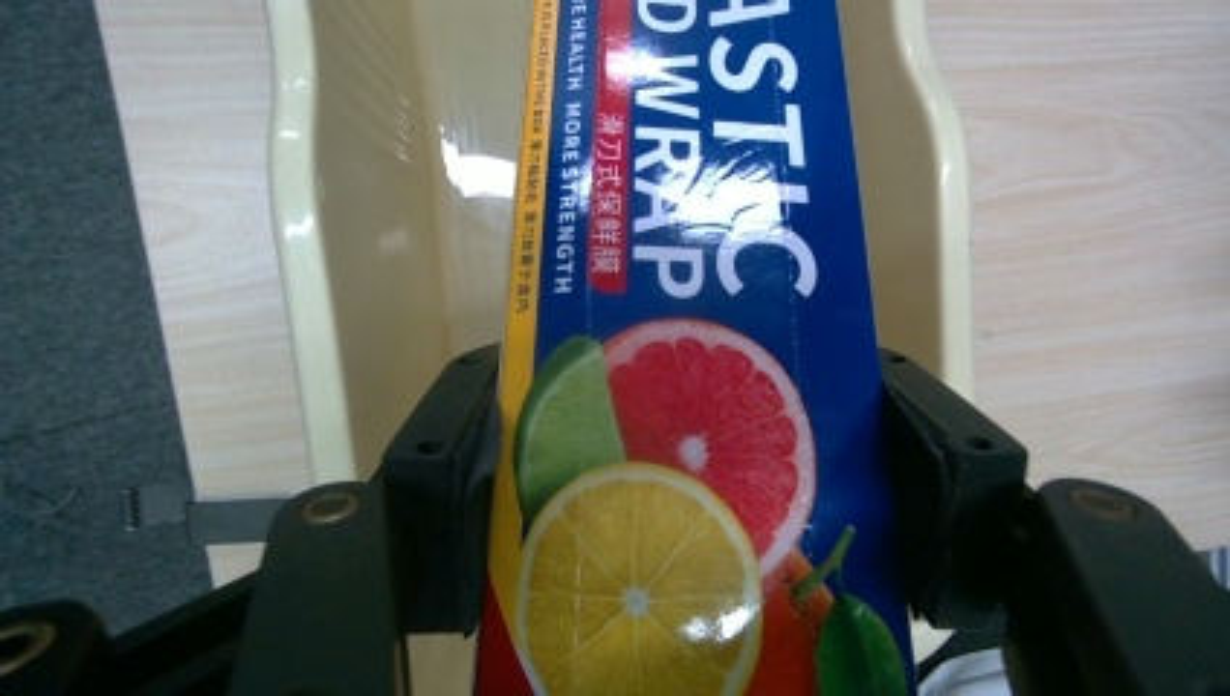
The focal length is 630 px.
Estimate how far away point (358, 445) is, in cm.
15.2
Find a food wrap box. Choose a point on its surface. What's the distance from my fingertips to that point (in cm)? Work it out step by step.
Where the fingertips would meet: at (669, 390), depth ≈ 11.4 cm
Food wrap box: at (688, 572), depth ≈ 7.8 cm
Ahead = object depth − fingertip depth = 7.8 − 11.4 = -3.6 cm
Right of the fingertips ≈ 0.0 cm
Down from the fingertips ≈ 2.0 cm
Straight-line distance = √(ahead² + right² + down²) = √((-3.6)² + 0.0² + 2.0²) = 4.1 cm
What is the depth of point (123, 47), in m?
0.26
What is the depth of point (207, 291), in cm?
27.3
